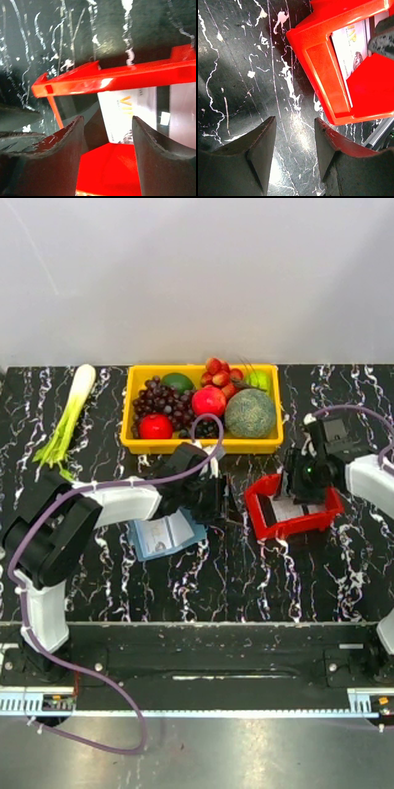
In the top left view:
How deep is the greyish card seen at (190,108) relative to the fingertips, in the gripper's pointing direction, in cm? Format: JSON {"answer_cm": 1.3}
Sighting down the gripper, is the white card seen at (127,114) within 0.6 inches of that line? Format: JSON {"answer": false}
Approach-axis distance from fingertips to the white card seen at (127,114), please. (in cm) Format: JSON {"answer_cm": 2.2}
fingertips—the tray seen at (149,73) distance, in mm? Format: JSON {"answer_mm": 76}
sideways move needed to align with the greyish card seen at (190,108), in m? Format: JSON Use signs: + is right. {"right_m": 0.081}
